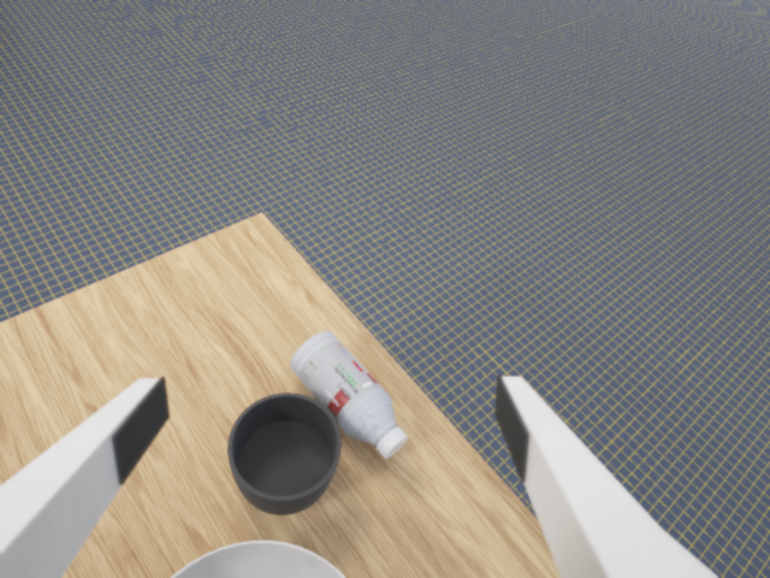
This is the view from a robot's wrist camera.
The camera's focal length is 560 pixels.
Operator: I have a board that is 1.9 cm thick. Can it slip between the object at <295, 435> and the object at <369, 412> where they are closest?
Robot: No.
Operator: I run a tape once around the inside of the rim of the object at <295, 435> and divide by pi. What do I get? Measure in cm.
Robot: Approx. 9.3 cm.
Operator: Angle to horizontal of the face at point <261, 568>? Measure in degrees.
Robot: Approx. 62°.
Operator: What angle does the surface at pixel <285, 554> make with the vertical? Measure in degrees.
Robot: Approx. 10°.
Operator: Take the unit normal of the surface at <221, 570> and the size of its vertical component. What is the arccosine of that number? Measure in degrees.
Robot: Approx. 68°.
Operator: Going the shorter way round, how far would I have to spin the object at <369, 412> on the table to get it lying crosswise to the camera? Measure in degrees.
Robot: Approx. 48°.
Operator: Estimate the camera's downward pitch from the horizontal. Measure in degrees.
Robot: Approx. 51°.
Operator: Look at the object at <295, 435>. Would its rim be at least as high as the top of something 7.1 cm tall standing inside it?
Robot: No.
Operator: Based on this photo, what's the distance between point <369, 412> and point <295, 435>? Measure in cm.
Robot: Approx. 8.3 cm.
